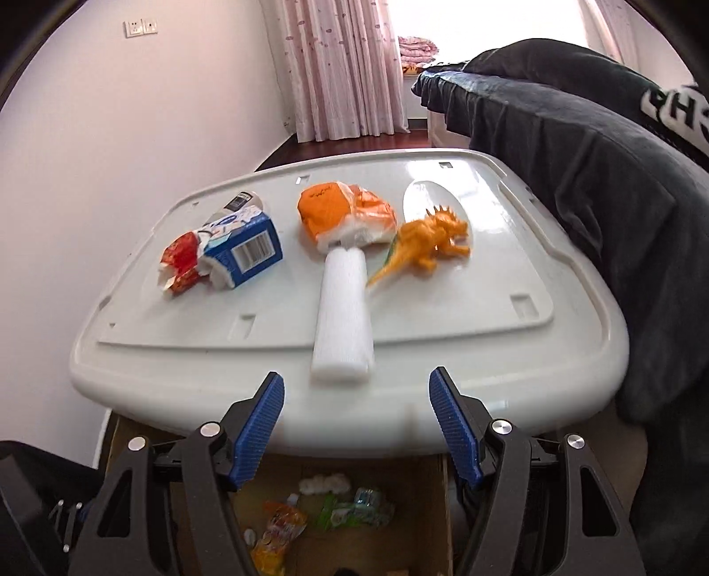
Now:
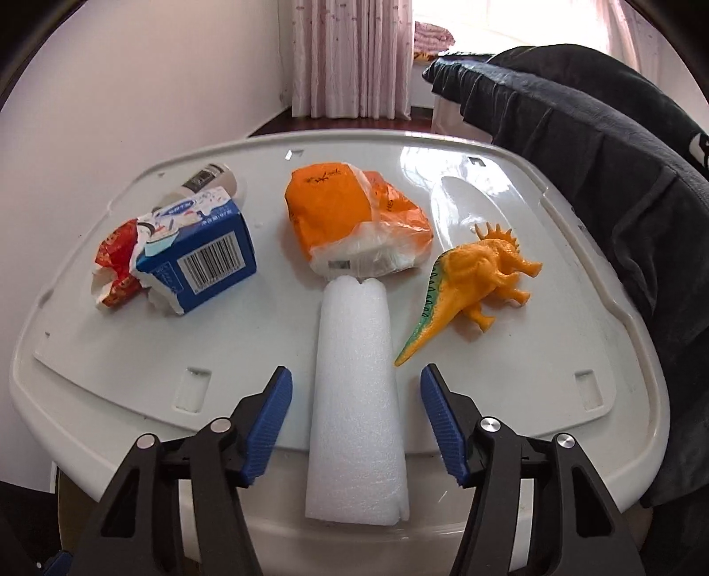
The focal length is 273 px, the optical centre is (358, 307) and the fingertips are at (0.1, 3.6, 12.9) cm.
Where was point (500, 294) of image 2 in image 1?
[446, 250]
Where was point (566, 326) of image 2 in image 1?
[505, 267]
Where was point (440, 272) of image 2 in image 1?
[396, 238]
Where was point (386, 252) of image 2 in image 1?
[362, 232]
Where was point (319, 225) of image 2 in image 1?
[320, 222]
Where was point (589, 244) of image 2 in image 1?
[536, 210]
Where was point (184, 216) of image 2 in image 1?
[232, 224]
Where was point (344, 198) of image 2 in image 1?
[334, 203]
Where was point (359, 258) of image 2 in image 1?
[345, 238]
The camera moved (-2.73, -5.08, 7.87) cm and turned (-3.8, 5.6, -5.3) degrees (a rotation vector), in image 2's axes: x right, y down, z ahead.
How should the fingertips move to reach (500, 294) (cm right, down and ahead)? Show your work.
Match in image 1: (446, 250)
Lens distortion: too large to triangulate
Estimated depth ~ 14.6 cm
Right of the camera ~ 8.5 cm
Down from the camera ~ -0.8 cm
Offset = (right, down, depth) - fingertips = (8.5, -0.8, 14.6) - (0.1, 3.6, 12.9) = (8.4, -4.4, 1.7) cm
Would closing now pinch that exact spot? no
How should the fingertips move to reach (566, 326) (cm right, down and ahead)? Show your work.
Match in image 1: (505, 267)
Lens distortion: too large to triangulate
Estimated depth ~ 14.2 cm
Right of the camera ~ 13.8 cm
Down from the camera ~ 1.2 cm
Offset = (right, down, depth) - fingertips = (13.8, 1.2, 14.2) - (0.1, 3.6, 12.9) = (13.7, -2.4, 1.3) cm
Would closing now pinch that exact spot? no
